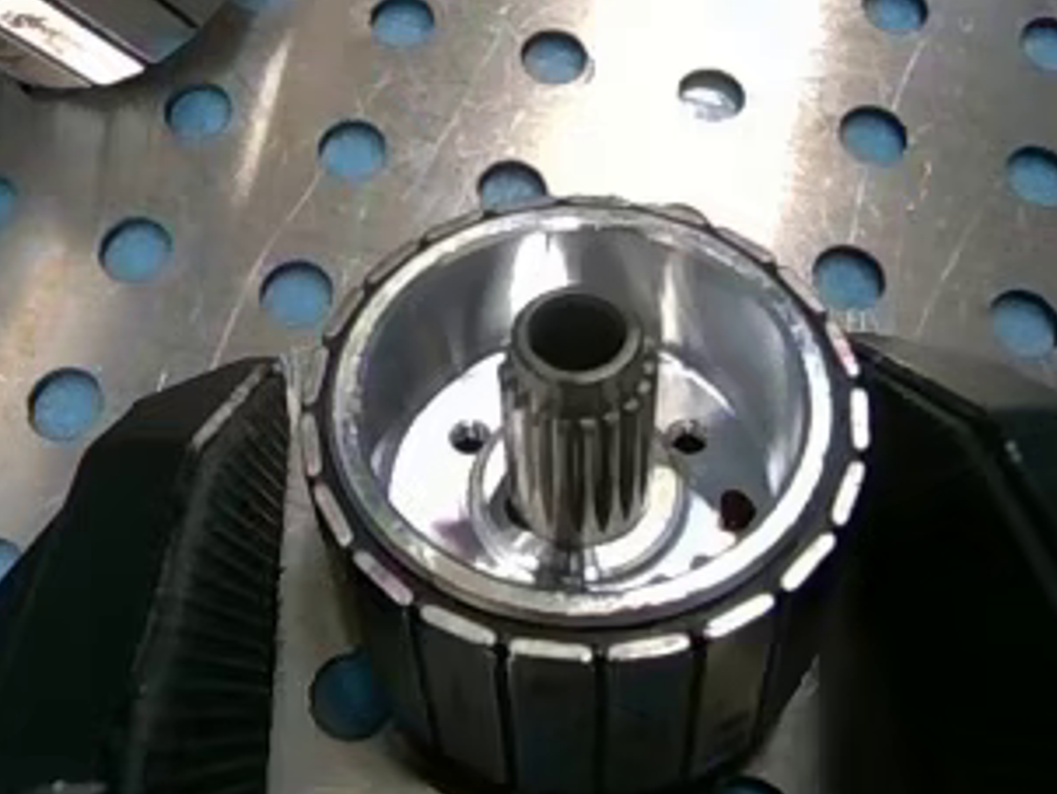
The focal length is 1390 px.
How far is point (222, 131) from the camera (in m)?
0.138
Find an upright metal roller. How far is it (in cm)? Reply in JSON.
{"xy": [575, 515], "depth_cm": 8.9}
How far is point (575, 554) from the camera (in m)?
0.090
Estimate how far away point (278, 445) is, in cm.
10.8
